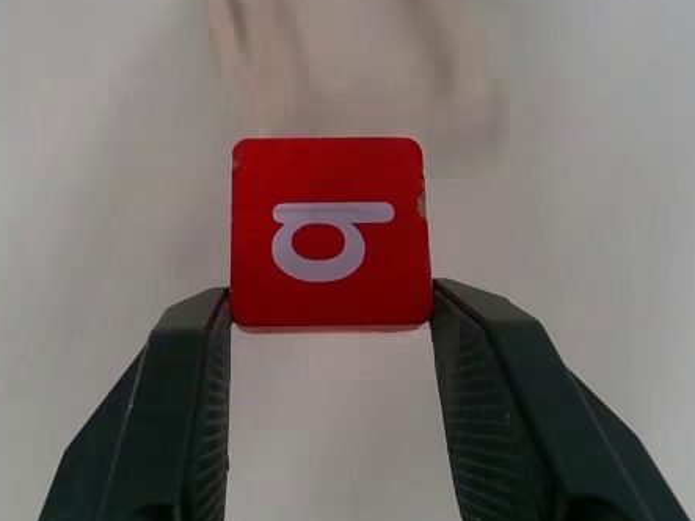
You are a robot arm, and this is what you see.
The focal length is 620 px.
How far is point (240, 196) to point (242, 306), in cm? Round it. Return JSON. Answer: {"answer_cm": 2}
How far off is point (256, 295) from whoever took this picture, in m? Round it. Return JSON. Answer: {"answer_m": 0.10}
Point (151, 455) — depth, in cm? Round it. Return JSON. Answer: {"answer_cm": 6}
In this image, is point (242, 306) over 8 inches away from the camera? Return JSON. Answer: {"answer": false}
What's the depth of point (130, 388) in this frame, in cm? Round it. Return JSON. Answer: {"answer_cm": 7}
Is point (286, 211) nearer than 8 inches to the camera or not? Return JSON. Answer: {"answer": true}
